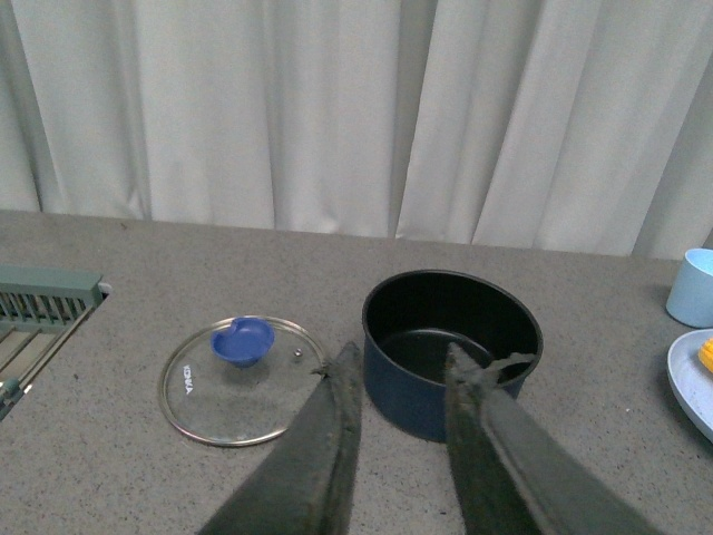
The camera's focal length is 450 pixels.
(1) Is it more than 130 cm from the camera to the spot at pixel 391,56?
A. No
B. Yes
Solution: A
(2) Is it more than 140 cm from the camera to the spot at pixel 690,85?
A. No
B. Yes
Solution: A
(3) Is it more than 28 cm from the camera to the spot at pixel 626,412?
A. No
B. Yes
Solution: B
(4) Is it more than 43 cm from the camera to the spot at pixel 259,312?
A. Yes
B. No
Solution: A
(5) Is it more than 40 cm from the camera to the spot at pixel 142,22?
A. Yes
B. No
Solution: A
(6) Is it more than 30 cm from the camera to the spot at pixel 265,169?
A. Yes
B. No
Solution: A
